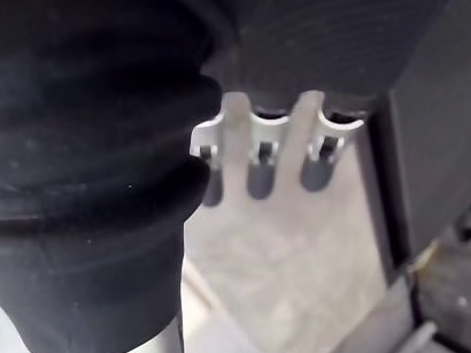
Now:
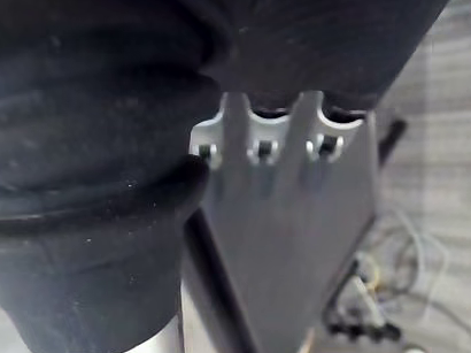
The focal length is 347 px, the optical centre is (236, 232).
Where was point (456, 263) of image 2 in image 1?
out of view
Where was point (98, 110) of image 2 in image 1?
on the gripper
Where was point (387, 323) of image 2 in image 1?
out of view
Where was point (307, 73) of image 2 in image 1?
on the gripper
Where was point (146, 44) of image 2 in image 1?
on the gripper
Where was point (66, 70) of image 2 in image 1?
on the gripper
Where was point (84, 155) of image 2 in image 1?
on the gripper
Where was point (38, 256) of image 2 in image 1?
on the gripper
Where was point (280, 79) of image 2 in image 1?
on the gripper
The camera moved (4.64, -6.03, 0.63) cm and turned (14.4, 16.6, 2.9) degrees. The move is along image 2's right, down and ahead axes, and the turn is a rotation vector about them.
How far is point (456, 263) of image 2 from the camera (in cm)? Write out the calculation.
Match in image 1: out of view, so can't triangulate
Depth by eye ≈ 75.2 cm
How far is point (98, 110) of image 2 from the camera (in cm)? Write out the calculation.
Match in image 1: it moves with the camera, so can't triangulate
Depth by eye ≈ 4.8 cm
